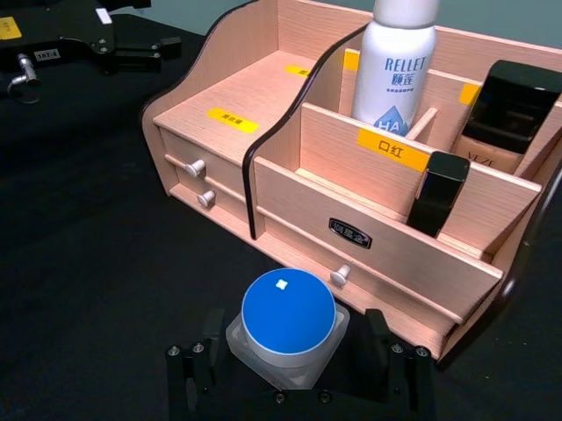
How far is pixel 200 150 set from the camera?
0.891 ft

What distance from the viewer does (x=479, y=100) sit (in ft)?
0.657

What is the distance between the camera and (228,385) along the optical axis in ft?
0.719

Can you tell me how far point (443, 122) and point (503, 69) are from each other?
6.4cm

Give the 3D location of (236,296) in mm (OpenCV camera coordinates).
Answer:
(-32, 65, 261)

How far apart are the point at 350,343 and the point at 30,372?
0.705ft

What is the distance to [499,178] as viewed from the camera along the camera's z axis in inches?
7.61

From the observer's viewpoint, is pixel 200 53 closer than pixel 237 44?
Yes

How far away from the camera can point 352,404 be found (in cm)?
10.3

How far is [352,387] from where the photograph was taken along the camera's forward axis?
22.0cm

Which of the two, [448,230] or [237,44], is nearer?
[448,230]

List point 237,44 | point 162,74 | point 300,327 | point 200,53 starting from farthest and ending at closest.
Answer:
1. point 162,74
2. point 237,44
3. point 200,53
4. point 300,327

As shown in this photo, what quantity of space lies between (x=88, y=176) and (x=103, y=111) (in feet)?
0.446

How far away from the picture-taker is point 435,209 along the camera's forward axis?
0.608 feet

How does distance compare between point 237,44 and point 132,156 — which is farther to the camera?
point 132,156

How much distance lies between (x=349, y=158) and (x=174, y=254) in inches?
6.40

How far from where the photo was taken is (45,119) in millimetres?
446

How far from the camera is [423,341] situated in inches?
9.04

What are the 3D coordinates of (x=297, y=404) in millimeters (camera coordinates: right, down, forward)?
(6, 58, 103)

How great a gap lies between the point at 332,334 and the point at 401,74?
6.22 inches

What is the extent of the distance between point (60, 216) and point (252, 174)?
0.207 meters

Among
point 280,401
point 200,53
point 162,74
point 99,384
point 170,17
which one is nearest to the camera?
point 280,401

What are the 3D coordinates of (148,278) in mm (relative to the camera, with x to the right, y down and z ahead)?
(-103, 54, 275)
